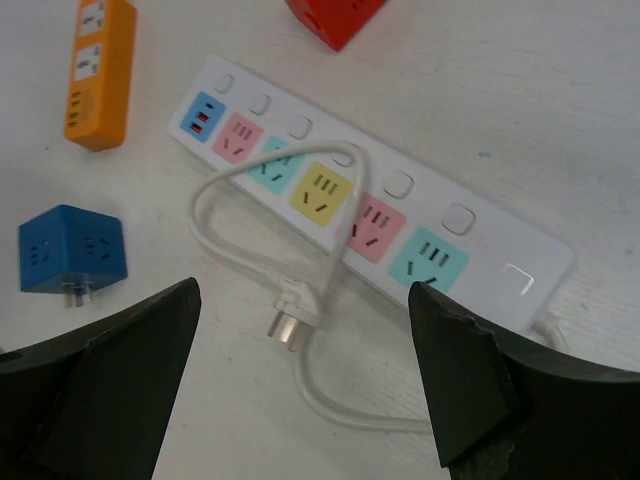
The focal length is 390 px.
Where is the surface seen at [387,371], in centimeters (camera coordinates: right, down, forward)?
(4.3, 8.1, 25.2)

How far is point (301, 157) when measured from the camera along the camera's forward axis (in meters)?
0.268

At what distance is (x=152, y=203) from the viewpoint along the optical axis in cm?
35.7

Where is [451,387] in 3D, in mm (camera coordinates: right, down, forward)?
(35, 37, 103)

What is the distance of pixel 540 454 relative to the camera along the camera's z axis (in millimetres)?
65

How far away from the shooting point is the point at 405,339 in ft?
0.824

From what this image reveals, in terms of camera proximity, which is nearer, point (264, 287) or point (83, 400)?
point (83, 400)

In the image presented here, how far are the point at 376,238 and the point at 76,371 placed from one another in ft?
0.604

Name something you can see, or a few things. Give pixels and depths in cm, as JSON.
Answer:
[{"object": "power strip", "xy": [420, 215], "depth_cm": 23.0}]

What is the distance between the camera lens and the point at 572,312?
218 millimetres

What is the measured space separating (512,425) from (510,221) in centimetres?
16.2

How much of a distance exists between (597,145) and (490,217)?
82mm

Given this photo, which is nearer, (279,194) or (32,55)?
(279,194)

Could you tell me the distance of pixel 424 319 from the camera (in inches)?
5.04

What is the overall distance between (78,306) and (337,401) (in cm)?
24.6

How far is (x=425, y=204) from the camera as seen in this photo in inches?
9.05

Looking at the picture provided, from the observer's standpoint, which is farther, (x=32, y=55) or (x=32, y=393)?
(x=32, y=55)

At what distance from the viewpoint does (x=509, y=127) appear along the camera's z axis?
9.73 inches
